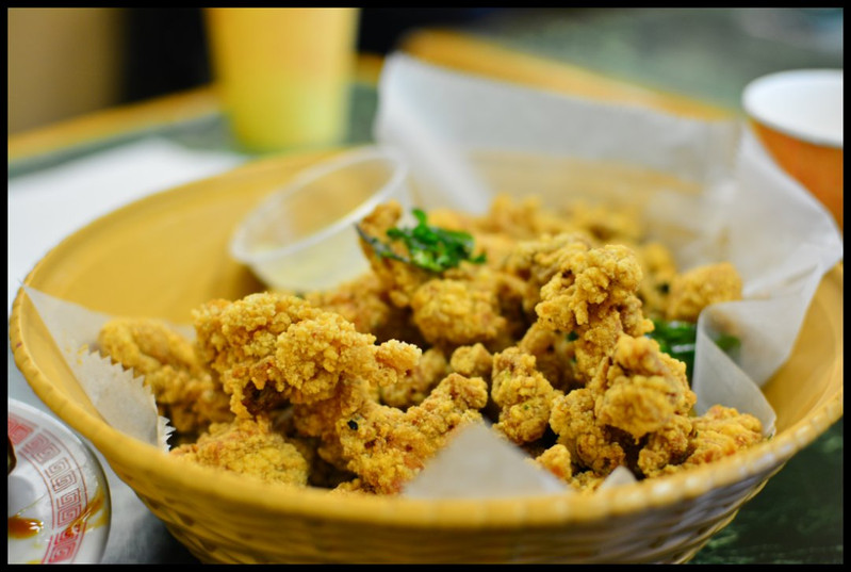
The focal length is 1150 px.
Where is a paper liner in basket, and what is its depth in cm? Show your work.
Position in the image: (631, 144)
Edges: (385, 70), (813, 291)
Span in the image = sqrt((813 - 385)^2 + (291 - 70)^2) = 482 px
Actual span ≈ 18.9 cm
Distance from the camera = focal length * actual span / span in the image = 1150 * 18.9 / 482 = 45.1 cm
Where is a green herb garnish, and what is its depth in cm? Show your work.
Position in the image: (427, 245)
Edges: (360, 235), (484, 255)
Span in the image = sqrt((484 - 360)^2 + (255 - 235)^2) = 126 px
Actual span ≈ 3.9 cm
Distance from the camera = focal length * actual span / span in the image = 1150 * 3.9 / 126 = 35.6 cm
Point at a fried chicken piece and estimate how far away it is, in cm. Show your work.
Position in the image: (292, 350)
Edges: (198, 342), (413, 363)
Span in the image = sqrt((413 - 198)^2 + (363 - 342)^2) = 216 px
Actual span ≈ 5.8 cm
Distance from the camera = focal length * actual span / span in the image = 1150 * 5.8 / 216 = 30.9 cm
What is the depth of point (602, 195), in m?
0.452
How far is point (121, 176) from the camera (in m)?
0.535
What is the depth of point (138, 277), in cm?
39.6
